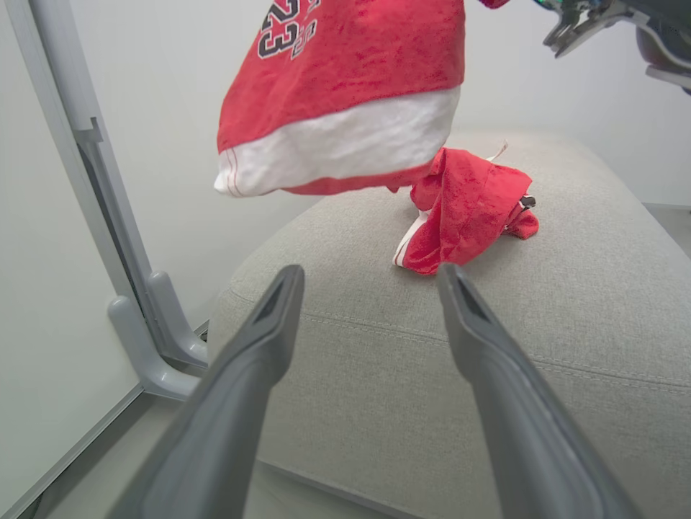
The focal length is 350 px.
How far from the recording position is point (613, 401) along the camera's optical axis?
0.24 metres

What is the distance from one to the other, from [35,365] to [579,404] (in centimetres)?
62.2

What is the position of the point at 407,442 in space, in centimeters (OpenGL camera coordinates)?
(5.7, -16.8, -32.0)

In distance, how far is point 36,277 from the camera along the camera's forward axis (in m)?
0.47

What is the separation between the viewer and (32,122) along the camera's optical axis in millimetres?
437

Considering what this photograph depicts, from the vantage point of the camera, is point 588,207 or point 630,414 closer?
point 630,414

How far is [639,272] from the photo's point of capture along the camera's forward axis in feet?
1.01

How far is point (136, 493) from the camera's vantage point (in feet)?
0.18

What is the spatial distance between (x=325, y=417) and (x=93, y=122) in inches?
19.88

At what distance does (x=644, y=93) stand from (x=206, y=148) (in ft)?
4.01

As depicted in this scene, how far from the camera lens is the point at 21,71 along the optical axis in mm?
416

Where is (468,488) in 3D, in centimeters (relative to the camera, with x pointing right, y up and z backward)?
(11.3, -21.1, -31.2)

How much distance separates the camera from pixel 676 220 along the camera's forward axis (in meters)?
1.15

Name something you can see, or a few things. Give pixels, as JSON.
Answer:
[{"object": "jersey", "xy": [352, 87]}]

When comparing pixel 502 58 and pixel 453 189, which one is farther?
pixel 502 58

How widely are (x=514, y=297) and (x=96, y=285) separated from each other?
0.57 m

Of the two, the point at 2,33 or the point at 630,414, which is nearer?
the point at 630,414

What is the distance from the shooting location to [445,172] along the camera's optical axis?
1.073ft
